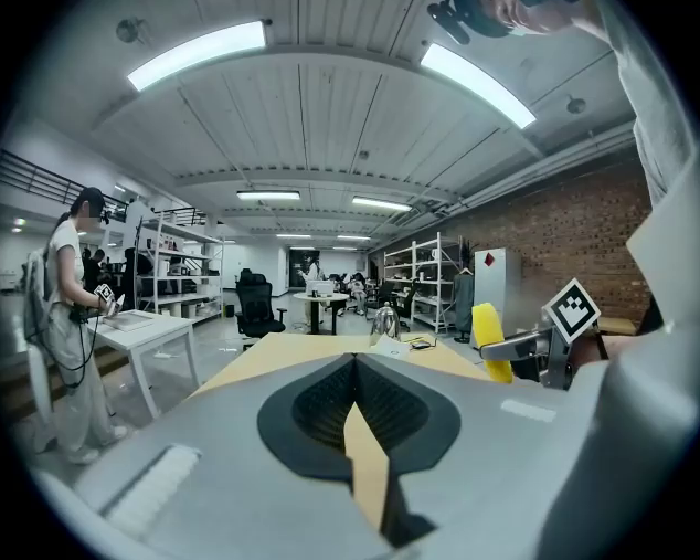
(1) Roughly how far is point (463, 370) from point (420, 187) in the actual scene?
A. 0.93 metres B. 1.72 metres C. 3.19 metres
Solution: C
(2) Point (455, 208) vs point (243, 200): is the first one farther from the camera?
A. Yes B. No
Solution: B
(3) i need the depth for point (463, 370)
A. 0.54 metres B. 0.30 metres
Solution: A
(4) Along the viewing direction, how far away is point (289, 145)?
A. 0.94 metres B. 3.49 metres C. 1.82 metres
Solution: C
(5) depth from camera for point (420, 187)
A. 0.64 metres B. 5.72 metres C. 2.76 metres D. 1.33 metres
Solution: C
(6) Guess how far point (481, 231) is from the lens.
A. 4.37 metres B. 2.56 metres C. 7.47 metres D. 12.78 metres
Solution: B
(7) I'd like to know the distance between point (243, 200) and point (481, 231).
A. 2.67 metres B. 5.22 metres
Solution: B
